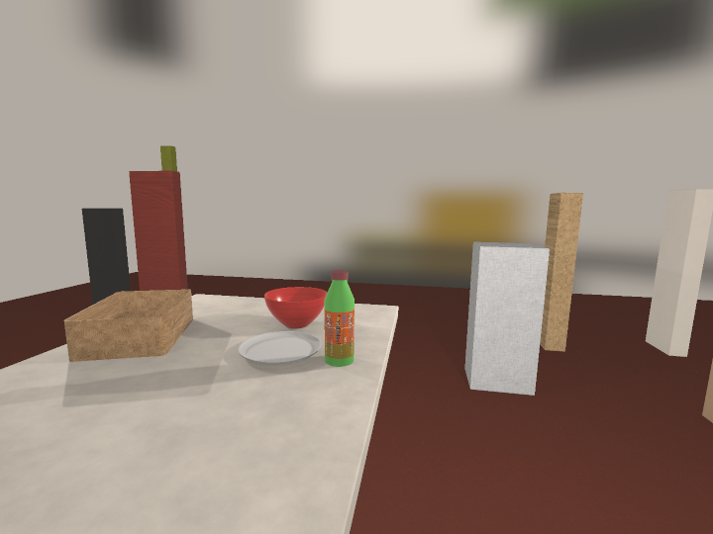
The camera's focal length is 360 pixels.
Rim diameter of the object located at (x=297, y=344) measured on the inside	15.7 centimetres
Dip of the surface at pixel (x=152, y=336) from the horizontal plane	90 degrees
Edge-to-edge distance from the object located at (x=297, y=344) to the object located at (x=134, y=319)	13.6 centimetres
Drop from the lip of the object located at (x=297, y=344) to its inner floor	0.9 centimetres
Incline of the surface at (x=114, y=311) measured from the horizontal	90 degrees
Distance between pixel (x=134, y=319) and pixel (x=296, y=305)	30.5 centimetres
